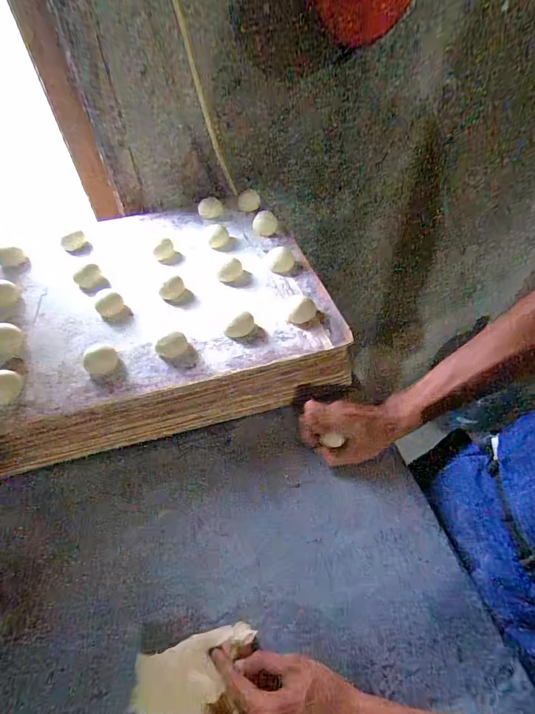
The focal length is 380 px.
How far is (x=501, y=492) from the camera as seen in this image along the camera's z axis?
39.3cm

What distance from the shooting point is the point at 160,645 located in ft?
1.146

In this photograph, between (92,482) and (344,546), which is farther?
(92,482)

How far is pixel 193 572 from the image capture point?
1.323 ft

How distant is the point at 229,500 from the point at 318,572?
135 millimetres

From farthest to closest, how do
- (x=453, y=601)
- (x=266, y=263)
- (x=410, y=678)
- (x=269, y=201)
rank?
(x=269, y=201), (x=266, y=263), (x=453, y=601), (x=410, y=678)

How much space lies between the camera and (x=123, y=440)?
19.51 inches

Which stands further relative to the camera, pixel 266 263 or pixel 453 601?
pixel 266 263

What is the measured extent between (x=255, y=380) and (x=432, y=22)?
362 mm

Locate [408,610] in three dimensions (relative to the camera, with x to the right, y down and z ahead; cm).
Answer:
(14.6, 26.7, 37.0)

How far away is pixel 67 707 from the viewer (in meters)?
0.313

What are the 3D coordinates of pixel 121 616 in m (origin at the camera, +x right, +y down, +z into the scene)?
(-0.156, 0.280, 0.372)

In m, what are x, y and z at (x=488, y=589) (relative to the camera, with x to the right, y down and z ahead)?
(0.224, 0.239, 0.364)

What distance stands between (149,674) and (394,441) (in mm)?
360

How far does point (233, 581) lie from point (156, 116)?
0.713 meters

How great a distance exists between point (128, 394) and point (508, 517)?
17.50 inches

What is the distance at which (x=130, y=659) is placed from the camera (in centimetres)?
34.0

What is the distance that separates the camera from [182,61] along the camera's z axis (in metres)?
0.579

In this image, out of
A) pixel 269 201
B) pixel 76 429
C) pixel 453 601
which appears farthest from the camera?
pixel 269 201

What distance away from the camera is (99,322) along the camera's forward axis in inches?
21.20

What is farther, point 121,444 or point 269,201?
point 269,201

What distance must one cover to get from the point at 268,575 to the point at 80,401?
30.1 centimetres

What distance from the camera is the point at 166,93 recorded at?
625 mm
